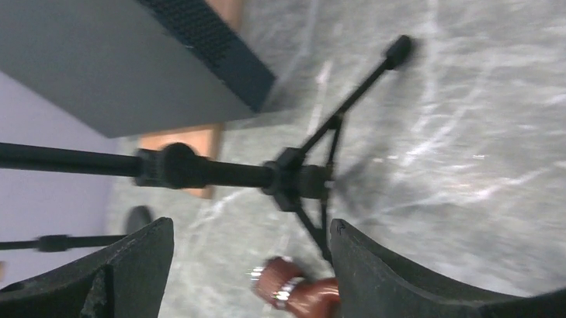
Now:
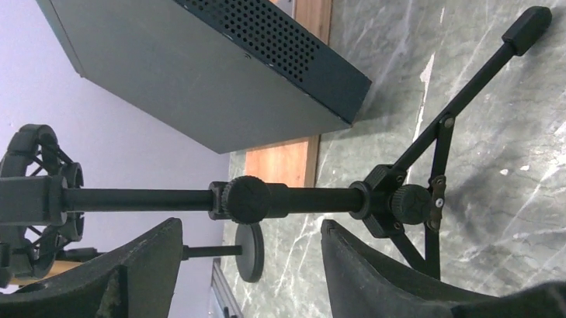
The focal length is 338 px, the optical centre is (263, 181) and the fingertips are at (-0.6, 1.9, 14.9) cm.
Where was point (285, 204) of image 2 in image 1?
[210, 175]
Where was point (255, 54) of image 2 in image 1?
[173, 33]
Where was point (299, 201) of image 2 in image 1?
[221, 173]
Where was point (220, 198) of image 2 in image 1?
[153, 163]
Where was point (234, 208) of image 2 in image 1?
[170, 171]
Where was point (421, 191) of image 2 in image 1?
[321, 170]
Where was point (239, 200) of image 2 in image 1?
[174, 164]
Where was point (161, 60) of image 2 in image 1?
[60, 24]
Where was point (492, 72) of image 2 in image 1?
[372, 80]
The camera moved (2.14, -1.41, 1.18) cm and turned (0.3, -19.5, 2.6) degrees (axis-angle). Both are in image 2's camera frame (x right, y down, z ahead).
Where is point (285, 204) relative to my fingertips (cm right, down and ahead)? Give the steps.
In image 1: (210, 175)
Lens distortion: small
Without the rotation = (210, 175) rotated by (-0.3, 19.5, -2.6) degrees = (326, 177)
Parallax in x = 326 - 285 = 41 px
Pixels from centre = 326 - 263 = 63 px
Depth = (focal length * move right - pixels from centre * move ahead) / parallax = (338 * 2.14 - 63 * 1.18) / 41 = (723.32 - 74.34) / 41 = 648.98 / 41 = 15.8 cm
Right of the camera = (x - centre x) * depth / focal length = (285 - 263) * 15.8 / 338 = 1.0 cm
Down from the camera = (y - centre y) * depth / focal length = (204 - 181) * 15.8 / 338 = 1.1 cm
Offset = (right, down, depth) - fingertips = (1.0, 1.1, 15.8) - (-0.6, 1.9, 14.9) = (1.6, -0.8, 0.9) cm
Between the fingers? maybe
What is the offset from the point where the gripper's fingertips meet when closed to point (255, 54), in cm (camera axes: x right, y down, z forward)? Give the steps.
In image 1: (173, 33)
Lens distortion: small
Without the rotation = (173, 33) rotated by (-0.3, 19.5, -2.6) degrees = (284, 42)
Parallax in x = 284 - 255 = 29 px
Pixels from centre = 284 - 263 = 21 px
Depth = (focal length * move right - pixels from centre * move ahead) / parallax = (338 * 2.14 - 21 * 1.18) / 29 = (723.32 - 24.78) / 29 = 698.54 / 29 = 24.1 cm
Right of the camera = (x - centre x) * depth / focal length = (255 - 263) * 24.1 / 338 = -0.6 cm
Down from the camera = (y - centre y) * depth / focal length = (54 - 181) * 24.1 / 338 = -9.1 cm
Offset = (right, down, depth) - fingertips = (-0.6, -9.1, 24.1) - (-0.6, 1.9, 14.9) = (0.0, -11.0, 9.2) cm
Between the fingers? no
